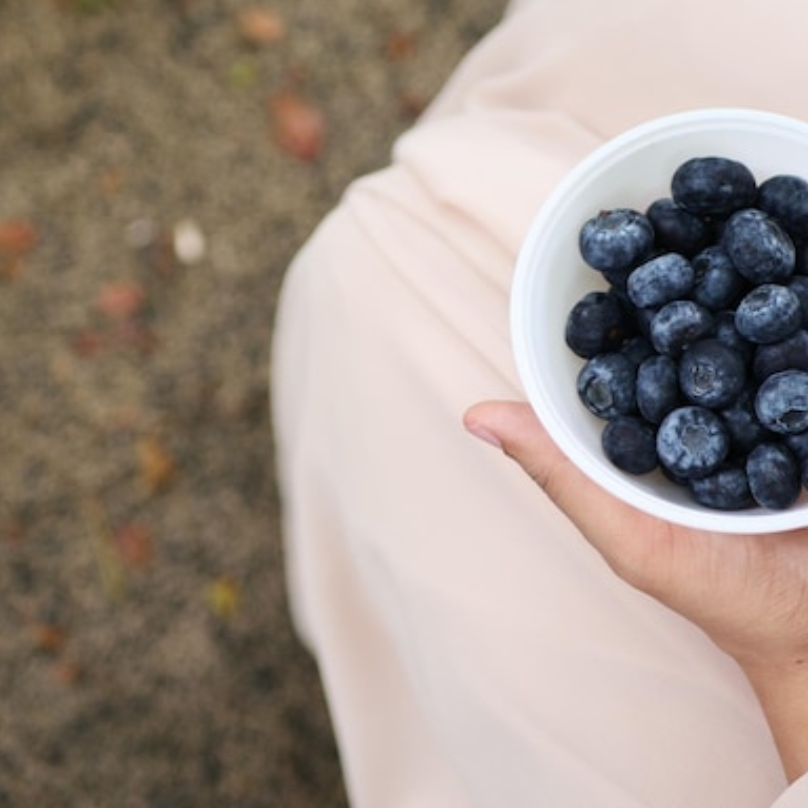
How far off is pixel (602, 628) from whoever took this picture? The depth is 40.3 cm.
Need the closer of the blueberry at (714, 186) and pixel (314, 497) to the camera. The blueberry at (714, 186) is closest.
Is pixel (419, 335) nearer the camera than pixel (758, 379) is? No.
